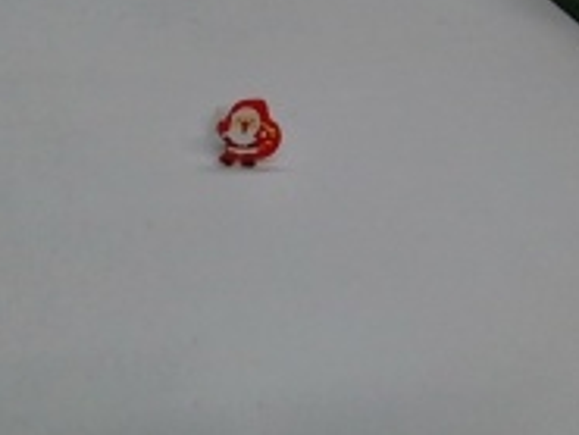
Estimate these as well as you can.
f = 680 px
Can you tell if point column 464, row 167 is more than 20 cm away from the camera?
Yep
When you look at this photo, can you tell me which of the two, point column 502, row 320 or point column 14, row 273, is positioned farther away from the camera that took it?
Point column 502, row 320
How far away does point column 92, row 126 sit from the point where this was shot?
About 26.1 cm
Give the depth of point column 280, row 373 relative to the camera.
About 20.2 cm
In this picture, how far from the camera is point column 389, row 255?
About 24.8 cm
